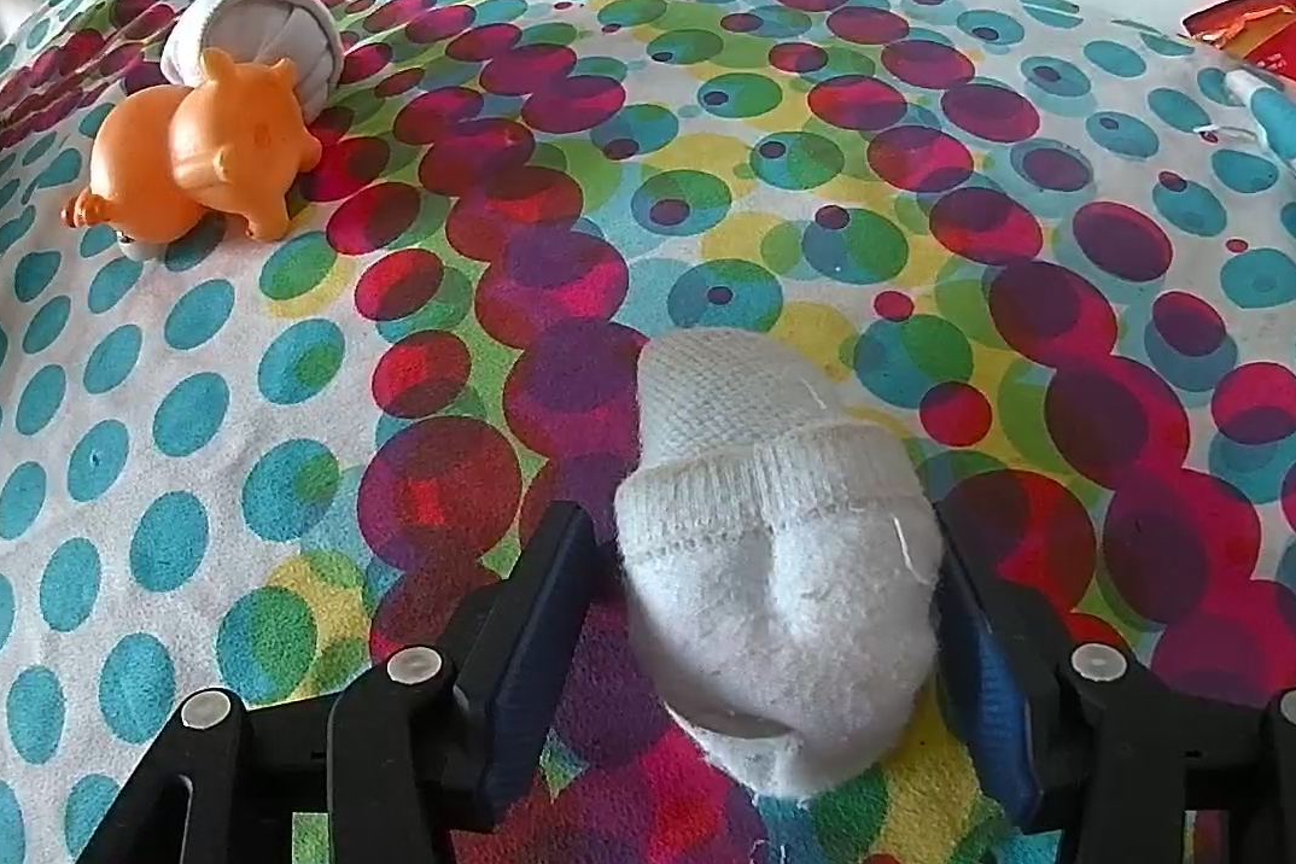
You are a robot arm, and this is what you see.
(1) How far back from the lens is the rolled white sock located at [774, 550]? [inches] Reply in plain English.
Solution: Estimated at 3.6 inches.
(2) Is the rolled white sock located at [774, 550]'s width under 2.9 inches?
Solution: Yes.
